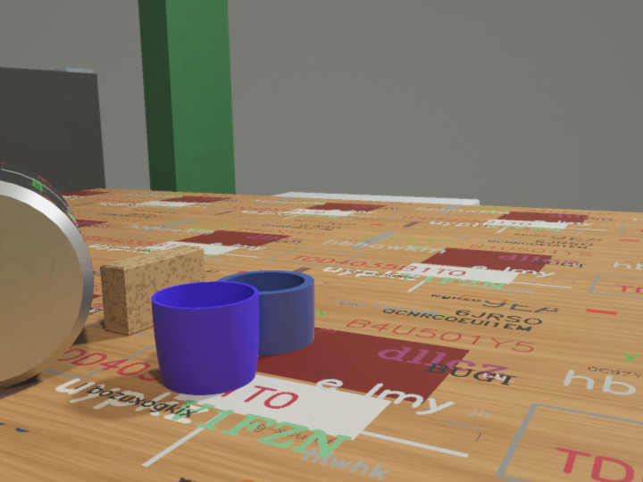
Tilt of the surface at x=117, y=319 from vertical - 0°
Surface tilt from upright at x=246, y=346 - 3°
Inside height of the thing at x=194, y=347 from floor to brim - 23 mm
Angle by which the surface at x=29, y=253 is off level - 90°
